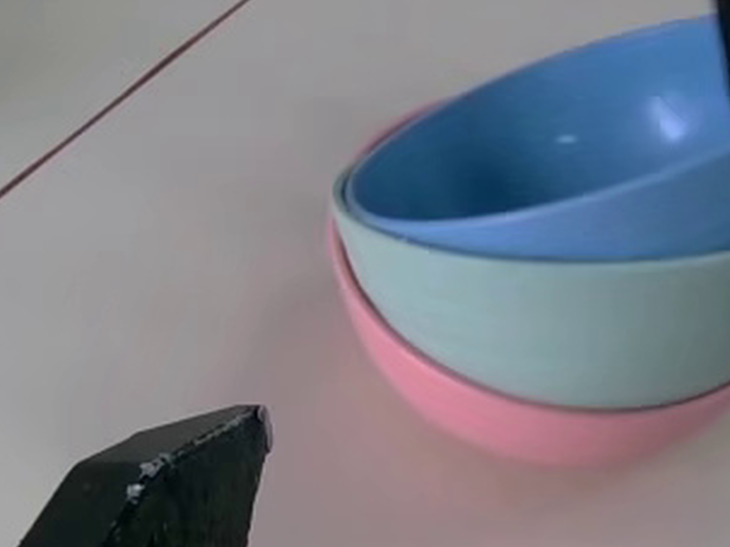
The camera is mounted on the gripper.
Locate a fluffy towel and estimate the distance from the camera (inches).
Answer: fluffy towel not found
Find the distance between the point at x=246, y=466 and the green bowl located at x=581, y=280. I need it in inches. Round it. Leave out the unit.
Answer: 4
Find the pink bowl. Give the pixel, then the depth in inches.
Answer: x=557, y=420, 8 inches
